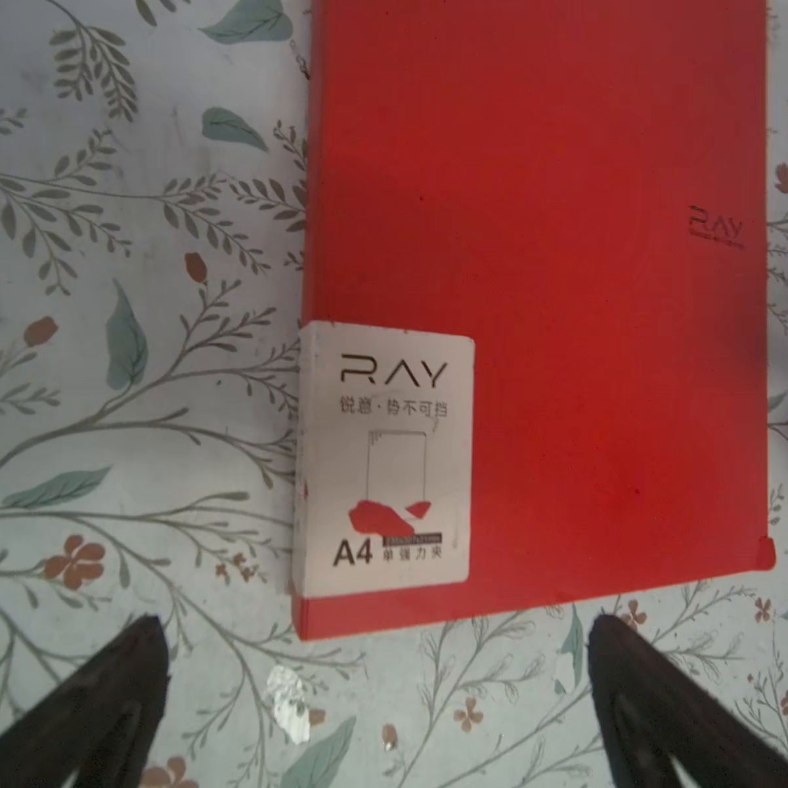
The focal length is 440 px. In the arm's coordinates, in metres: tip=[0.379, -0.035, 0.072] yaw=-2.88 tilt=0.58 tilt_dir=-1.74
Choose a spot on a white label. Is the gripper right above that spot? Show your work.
White label: at (382, 457)
Spot straight below the gripper: (339, 571)
Offset right in the picture ~ 0.015 m
Offset up in the picture ~ 0.033 m
Picture right, in the arm's axes = (cos(yaw), sin(yaw)) = (cos(-2.88), sin(-2.88)) = (-0.966, -0.259)
Picture up, in the arm's axes = (-sin(yaw), cos(yaw)) = (0.259, -0.966)
Move = offset right * picture right + offset up * picture up = 0.015 * (-0.966, -0.259) + 0.033 * (0.259, -0.966) = (-0.006, -0.036) m
Goal = tip + move = (0.379, -0.035) + (-0.006, -0.036) = (0.373, -0.071) m
Distance to move = sqrt((-0.006)**2 + (-0.036)**2) = 0.036 m
Lined up (within 0.02 m)? 0.036 >= 0.02, so no
